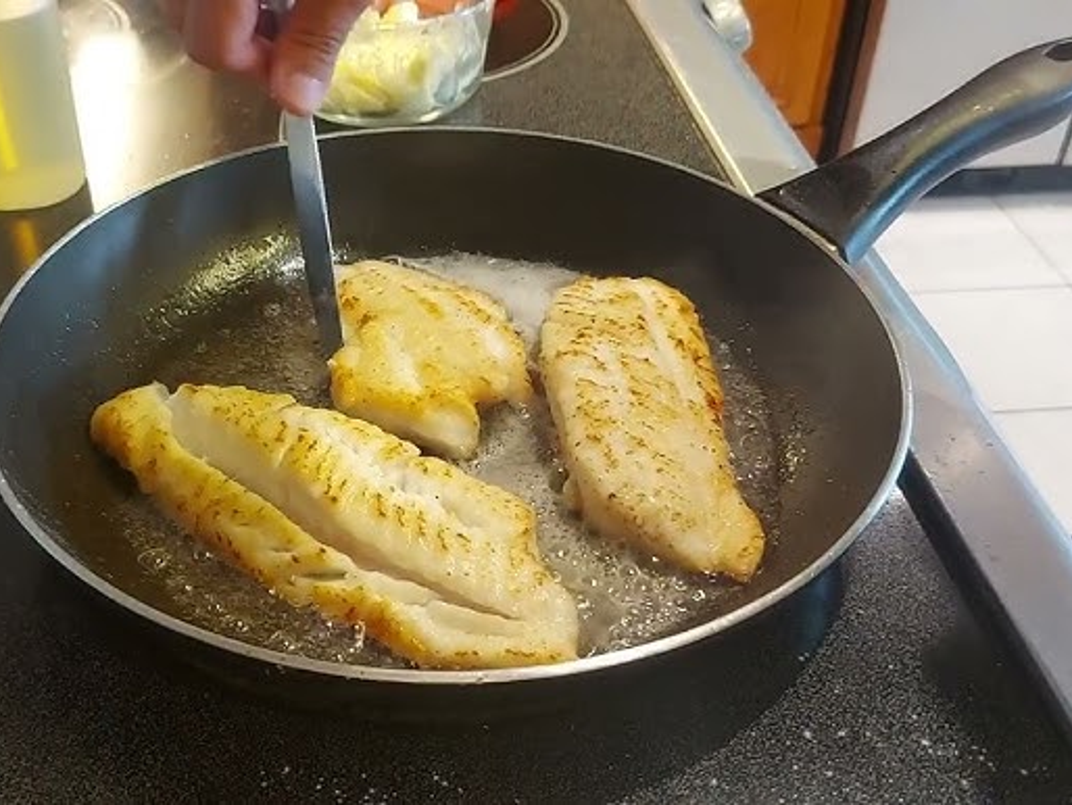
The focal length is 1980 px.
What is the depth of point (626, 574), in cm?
61.5
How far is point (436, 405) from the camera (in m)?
0.665
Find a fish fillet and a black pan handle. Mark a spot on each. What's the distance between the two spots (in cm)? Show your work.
Fish fillet: at (349, 522), depth ≈ 60.7 cm
Black pan handle: at (943, 140), depth ≈ 68.5 cm
Offset across the image ≈ 23.9 cm
Depth offset = 68.5 - 60.7 = 7.8 cm
Total distance = √(offset across the image² + depth offset²) = √(23.9² + 7.8²) = 25.1 cm
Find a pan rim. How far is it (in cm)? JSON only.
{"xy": [441, 676], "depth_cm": 52.6}
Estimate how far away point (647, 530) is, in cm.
61.5
